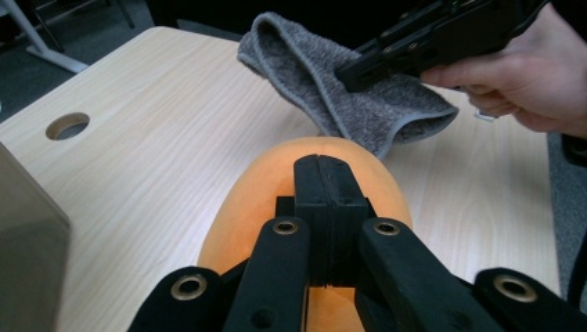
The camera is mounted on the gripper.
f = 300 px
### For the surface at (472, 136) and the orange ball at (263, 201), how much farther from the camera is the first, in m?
0.213

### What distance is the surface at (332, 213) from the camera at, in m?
0.083

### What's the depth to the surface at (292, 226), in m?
0.075

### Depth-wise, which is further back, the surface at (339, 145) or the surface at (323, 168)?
surface at (339, 145)

